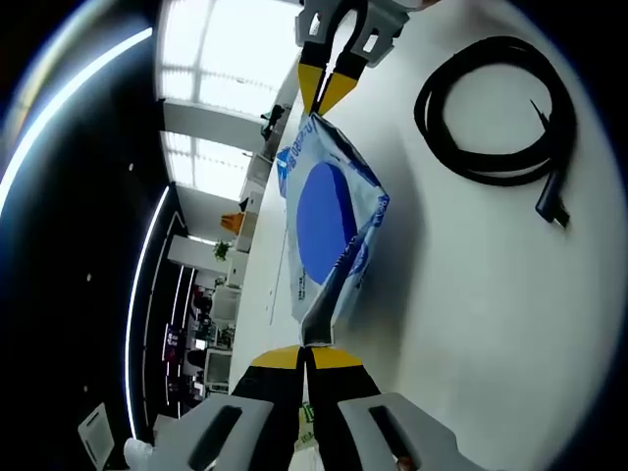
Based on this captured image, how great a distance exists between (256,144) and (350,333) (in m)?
3.15

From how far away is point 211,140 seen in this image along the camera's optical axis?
265.2 centimetres

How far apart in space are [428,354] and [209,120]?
3.26 m

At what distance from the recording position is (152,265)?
138.75 inches

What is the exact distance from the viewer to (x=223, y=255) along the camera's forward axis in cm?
344.0

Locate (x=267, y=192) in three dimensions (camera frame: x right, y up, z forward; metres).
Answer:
(-0.206, 0.274, 0.973)

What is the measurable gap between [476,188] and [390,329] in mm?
107

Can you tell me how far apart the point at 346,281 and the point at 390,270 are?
40 millimetres

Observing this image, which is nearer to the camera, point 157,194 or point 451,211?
point 451,211

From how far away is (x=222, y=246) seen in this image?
3.44m

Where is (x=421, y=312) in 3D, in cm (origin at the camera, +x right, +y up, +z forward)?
(6.8, -3.8, 10.8)

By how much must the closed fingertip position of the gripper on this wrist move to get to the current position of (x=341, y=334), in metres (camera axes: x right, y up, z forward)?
(0.032, -0.027, 0.051)

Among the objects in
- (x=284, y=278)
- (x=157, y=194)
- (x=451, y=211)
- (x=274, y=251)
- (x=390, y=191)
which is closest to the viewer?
(x=451, y=211)

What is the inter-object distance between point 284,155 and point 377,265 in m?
0.29

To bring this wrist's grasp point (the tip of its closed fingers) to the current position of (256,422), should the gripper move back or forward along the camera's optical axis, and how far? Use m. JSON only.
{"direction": "back", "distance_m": 0.079}

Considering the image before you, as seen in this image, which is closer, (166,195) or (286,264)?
(286,264)

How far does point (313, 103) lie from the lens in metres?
0.16

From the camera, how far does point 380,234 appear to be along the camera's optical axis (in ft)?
0.54

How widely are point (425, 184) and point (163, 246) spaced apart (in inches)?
201.01

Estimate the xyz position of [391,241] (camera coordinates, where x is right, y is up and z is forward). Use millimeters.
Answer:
(62, 5, 150)

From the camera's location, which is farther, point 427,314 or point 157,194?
point 157,194

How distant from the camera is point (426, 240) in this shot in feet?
0.39

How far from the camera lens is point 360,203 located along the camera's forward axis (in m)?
0.14

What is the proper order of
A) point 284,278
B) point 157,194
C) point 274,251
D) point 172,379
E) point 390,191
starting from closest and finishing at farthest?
point 390,191, point 284,278, point 274,251, point 172,379, point 157,194

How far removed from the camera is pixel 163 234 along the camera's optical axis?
3874mm

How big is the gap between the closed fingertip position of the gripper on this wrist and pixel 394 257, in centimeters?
8.1

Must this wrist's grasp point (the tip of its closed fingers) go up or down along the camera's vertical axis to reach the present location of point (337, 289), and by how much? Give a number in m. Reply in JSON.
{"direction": "up", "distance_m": 0.025}
